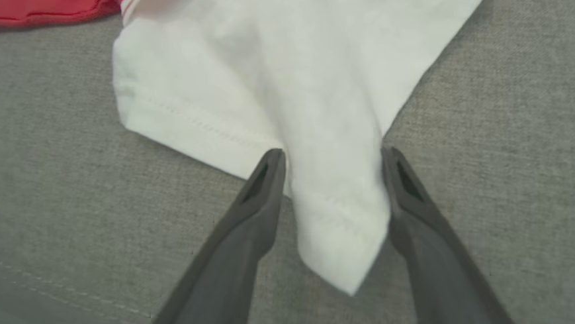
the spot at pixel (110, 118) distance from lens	14 cm.
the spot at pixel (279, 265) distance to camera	11 cm.
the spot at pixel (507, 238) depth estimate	9 cm.
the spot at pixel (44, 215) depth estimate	14 cm.
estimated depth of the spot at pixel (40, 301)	14 cm.
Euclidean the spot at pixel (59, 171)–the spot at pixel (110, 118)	3 cm.
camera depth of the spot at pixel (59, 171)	14 cm.
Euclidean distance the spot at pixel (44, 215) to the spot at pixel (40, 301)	3 cm.
